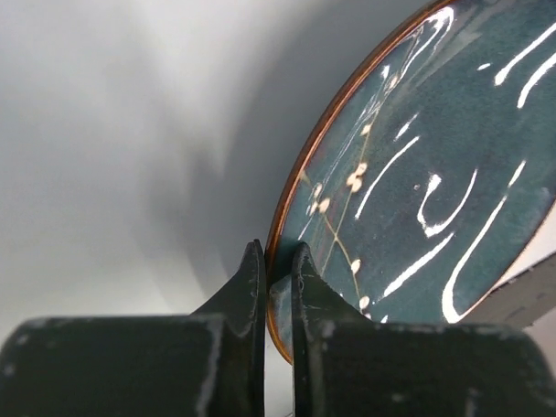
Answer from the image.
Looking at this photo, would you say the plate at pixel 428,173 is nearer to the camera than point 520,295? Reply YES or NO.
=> YES.
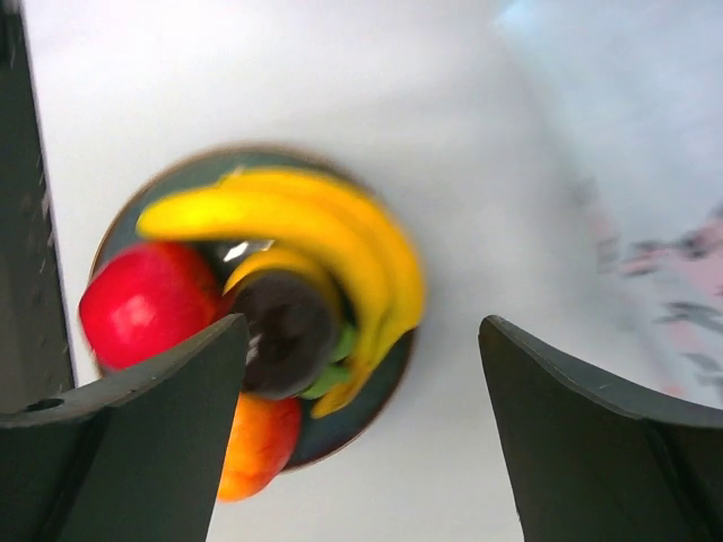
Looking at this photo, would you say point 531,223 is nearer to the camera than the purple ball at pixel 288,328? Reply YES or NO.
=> NO.
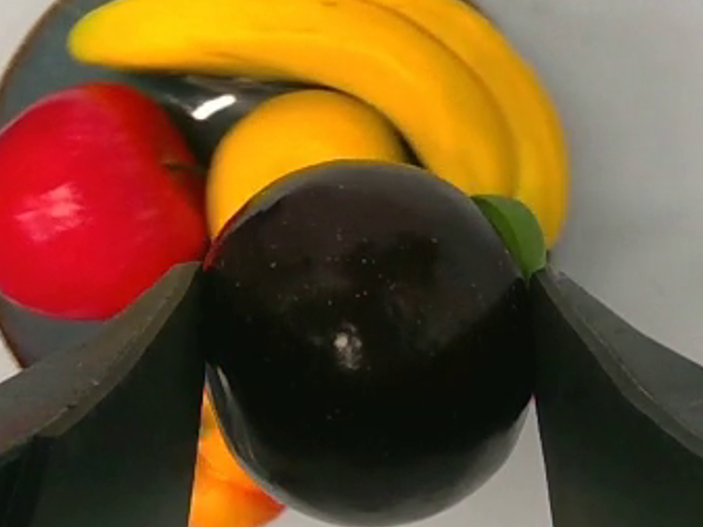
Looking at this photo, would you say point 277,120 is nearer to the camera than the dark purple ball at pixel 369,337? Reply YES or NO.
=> NO.
